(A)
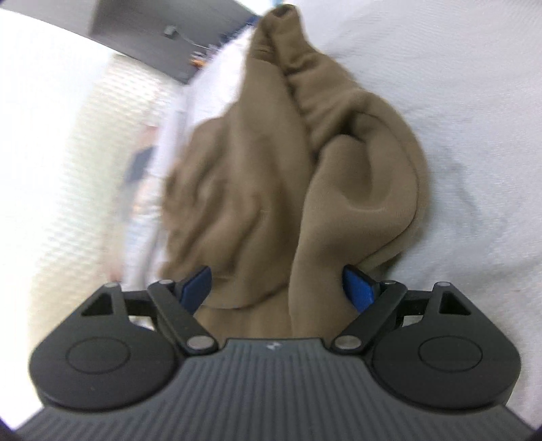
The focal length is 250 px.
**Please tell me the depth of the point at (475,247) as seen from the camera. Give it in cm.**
The camera is separated from the point at (475,247) by 13.9cm.

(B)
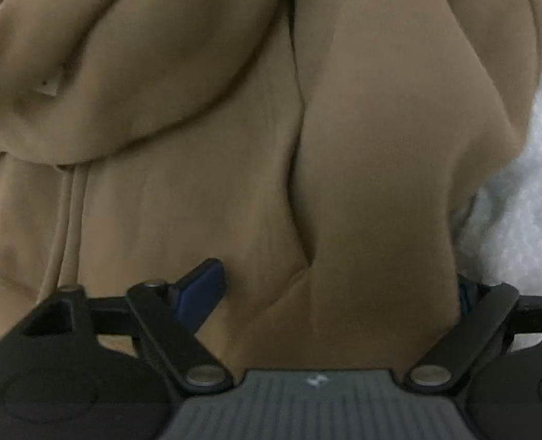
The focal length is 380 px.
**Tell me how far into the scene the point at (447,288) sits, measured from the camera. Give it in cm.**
The estimated depth of the point at (447,288) from the camera is 9.5cm.

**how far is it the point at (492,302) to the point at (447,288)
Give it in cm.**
The direct distance between the point at (492,302) and the point at (447,288) works out to 1.5cm.

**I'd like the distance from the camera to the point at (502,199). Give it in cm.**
The estimated depth of the point at (502,199) from the camera is 13.7cm.

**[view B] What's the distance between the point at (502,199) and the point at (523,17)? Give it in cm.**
Taking depth into account, the point at (502,199) and the point at (523,17) are 7.5cm apart.

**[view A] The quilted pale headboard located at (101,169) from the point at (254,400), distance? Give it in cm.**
Measured in 3D, the distance from the quilted pale headboard located at (101,169) to the point at (254,400) is 117.0cm.

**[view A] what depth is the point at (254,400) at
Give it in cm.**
The depth of the point at (254,400) is 4.0cm.

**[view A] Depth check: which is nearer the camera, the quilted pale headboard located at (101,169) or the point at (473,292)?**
Comparing the quilted pale headboard located at (101,169) and the point at (473,292), the smaller distance from the camera belongs to the point at (473,292).

